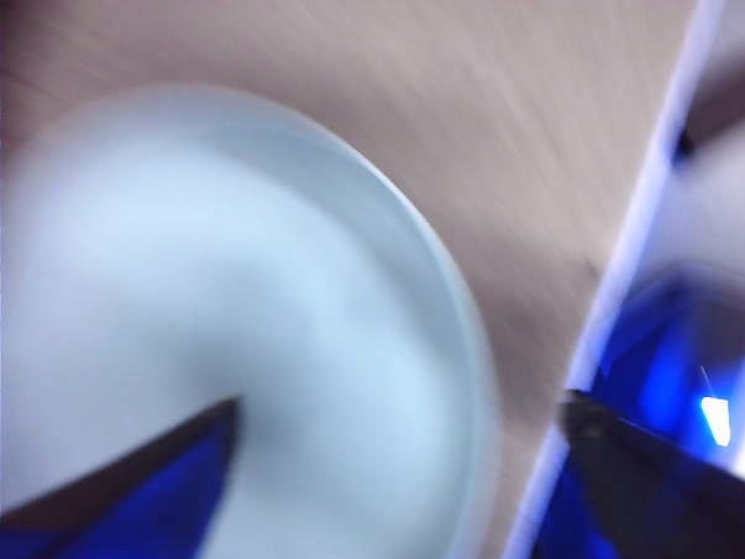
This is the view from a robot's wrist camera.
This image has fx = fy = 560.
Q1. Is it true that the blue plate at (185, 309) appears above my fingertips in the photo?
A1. yes

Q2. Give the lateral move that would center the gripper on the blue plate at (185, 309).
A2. left: 0.084 m

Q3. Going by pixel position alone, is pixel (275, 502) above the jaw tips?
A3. no

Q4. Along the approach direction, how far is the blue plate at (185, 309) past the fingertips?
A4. 0.086 m

